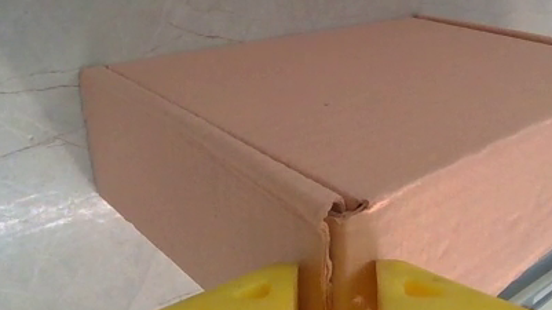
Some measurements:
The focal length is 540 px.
fingers to the paper box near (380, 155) forward along the tool axis - 0.019m.
left/right shift for the paper box - 0.009m right.
the paper box above/below tool axis (wrist cam) - 0.015m up.
